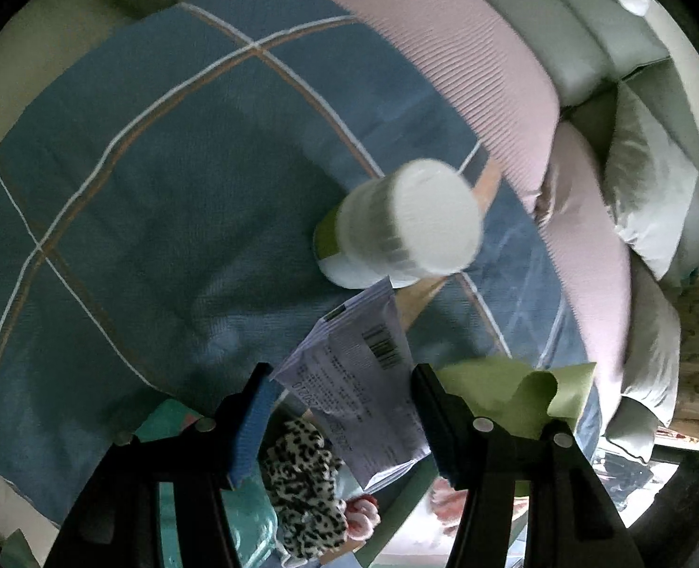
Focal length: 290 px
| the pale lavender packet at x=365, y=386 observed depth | 11.3 centimeters |
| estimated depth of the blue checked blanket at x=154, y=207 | 14.0 centimeters |
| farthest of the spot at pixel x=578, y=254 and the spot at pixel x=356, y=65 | The spot at pixel x=578, y=254 |
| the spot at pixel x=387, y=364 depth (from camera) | 11.1 centimeters |
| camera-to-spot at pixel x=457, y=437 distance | 7.1 centimeters |
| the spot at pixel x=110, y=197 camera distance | 12.7 centimeters |
